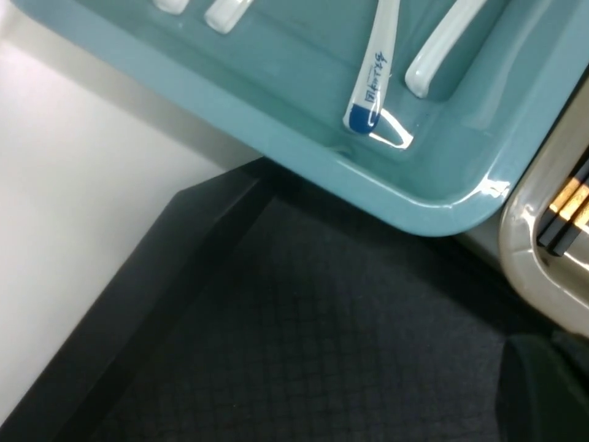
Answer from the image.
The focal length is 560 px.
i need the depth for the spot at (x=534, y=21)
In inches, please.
about 9.6 in
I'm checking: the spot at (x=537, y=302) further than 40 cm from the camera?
nope
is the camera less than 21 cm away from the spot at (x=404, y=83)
nope
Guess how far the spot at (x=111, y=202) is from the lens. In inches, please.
about 12.6 in
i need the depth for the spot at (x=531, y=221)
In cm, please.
about 21.4 cm
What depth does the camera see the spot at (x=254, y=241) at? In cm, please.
about 30.9 cm
